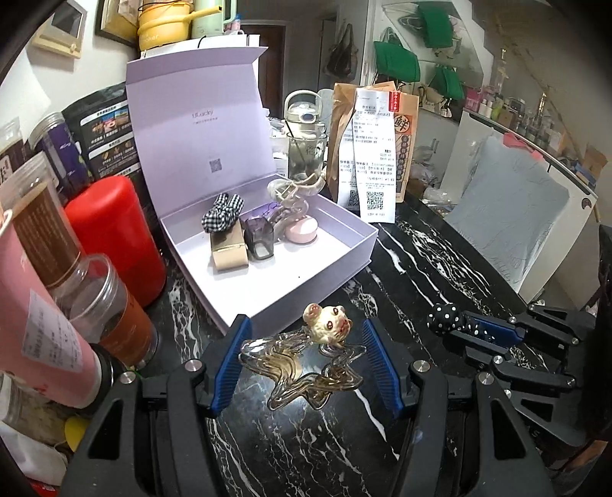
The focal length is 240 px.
The scene depth at the surface at column 347, row 121 is 33.5cm.
The nearer to the camera, of the surface at column 124, row 250 and the surface at column 404, row 175, is the surface at column 124, row 250.
Relative to the camera, the surface at column 348, row 294 sits at a depth of 29.2cm.
Between the surface at column 296, row 442 and the surface at column 195, row 102, the lens is nearest to the surface at column 296, row 442.
